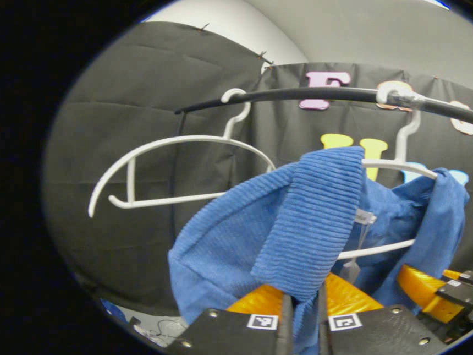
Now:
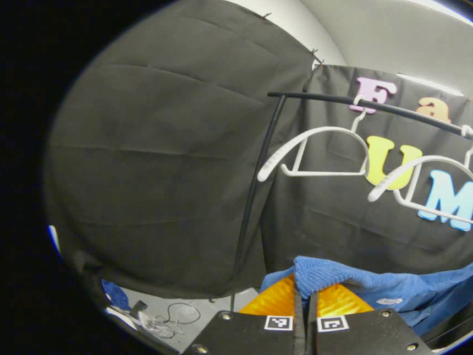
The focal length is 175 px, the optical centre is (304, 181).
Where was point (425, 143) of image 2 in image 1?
[389, 133]
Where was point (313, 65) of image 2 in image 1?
[263, 68]
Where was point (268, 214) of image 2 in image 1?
hidden
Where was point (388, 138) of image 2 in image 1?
[344, 134]
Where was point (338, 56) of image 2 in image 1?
[297, 55]
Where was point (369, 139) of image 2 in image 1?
[324, 138]
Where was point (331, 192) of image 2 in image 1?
hidden
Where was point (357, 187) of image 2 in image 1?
hidden
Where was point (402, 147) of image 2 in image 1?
[362, 141]
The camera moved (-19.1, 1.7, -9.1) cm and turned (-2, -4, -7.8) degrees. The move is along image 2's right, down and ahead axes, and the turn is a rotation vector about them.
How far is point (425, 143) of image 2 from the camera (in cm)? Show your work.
Match in image 1: (389, 133)
Lens distortion: too large to triangulate
Estimated depth ≈ 83.2 cm
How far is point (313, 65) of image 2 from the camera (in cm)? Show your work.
Match in image 1: (263, 68)
Lens distortion: too large to triangulate
Estimated depth ≈ 119.7 cm
